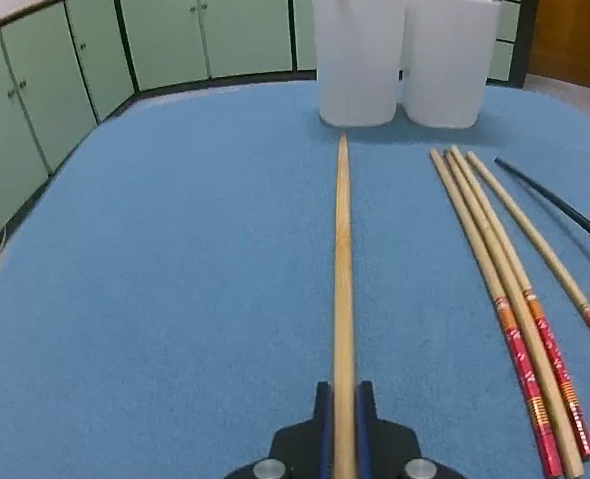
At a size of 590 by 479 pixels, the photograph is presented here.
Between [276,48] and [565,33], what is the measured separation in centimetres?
186.5

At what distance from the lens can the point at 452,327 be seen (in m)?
0.166

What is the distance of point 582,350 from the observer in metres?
0.145

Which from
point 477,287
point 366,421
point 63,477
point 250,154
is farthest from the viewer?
point 250,154

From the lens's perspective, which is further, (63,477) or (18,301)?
(18,301)

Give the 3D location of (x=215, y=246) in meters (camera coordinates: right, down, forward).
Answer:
(-0.046, 0.003, 0.225)

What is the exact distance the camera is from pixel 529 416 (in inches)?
4.99

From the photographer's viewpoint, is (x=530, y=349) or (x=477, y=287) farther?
(x=477, y=287)

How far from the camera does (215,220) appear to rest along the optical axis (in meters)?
0.244

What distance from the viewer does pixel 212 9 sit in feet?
5.771

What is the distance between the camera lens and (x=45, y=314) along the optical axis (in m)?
0.201

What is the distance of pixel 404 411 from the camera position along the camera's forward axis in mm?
139

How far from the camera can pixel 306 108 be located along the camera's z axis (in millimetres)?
365

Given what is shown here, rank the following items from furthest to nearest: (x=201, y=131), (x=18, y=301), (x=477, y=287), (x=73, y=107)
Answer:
(x=73, y=107), (x=201, y=131), (x=18, y=301), (x=477, y=287)

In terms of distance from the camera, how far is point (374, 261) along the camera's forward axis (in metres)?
0.203

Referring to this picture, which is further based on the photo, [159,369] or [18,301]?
[18,301]

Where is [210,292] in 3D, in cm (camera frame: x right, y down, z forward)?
(-4.4, 2.6, 19.8)

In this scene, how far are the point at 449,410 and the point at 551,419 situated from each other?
0.045m

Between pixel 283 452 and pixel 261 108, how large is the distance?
34.6 cm

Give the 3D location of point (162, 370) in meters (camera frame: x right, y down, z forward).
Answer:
(-0.062, 0.058, 0.166)

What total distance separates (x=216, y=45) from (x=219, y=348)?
2091mm

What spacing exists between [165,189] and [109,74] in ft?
6.511

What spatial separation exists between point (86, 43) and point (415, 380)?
207.7cm
